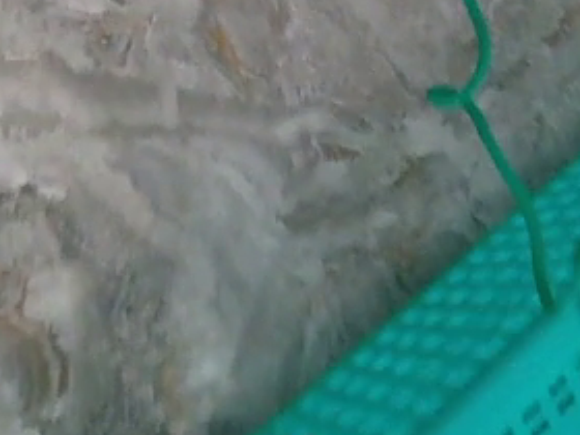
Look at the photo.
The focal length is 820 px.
Compute the depth of point (73, 332) in camera coordinates. around 23.2 cm
How much distance separates the camera from point (433, 79)? around 28.0 cm
In the actual world, point (440, 431) is how far from point (245, 56)? around 13.2 cm
Is the distance from the camera to point (237, 3) smaller than the distance from the camera to point (440, 431)? Write 1 for yes and 0 for no. 0
How far is point (40, 187) from me, looking through this camera? around 22.4 cm
